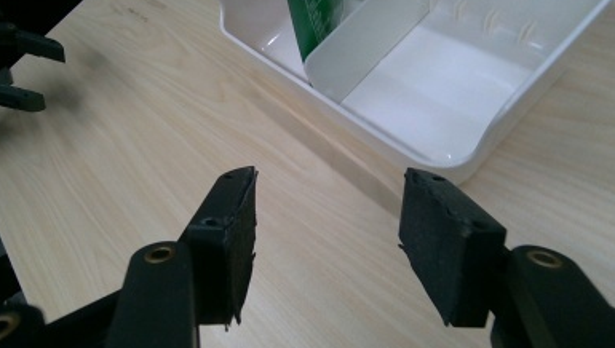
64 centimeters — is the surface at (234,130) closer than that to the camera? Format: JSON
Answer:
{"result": true}
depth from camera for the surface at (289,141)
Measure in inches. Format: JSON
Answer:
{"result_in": 10.7}
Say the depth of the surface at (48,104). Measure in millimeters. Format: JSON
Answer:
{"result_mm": 401}
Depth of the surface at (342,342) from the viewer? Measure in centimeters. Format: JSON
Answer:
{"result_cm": 20.4}
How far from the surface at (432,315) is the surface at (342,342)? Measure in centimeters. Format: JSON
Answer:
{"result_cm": 5.3}
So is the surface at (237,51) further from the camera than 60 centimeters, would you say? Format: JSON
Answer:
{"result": false}
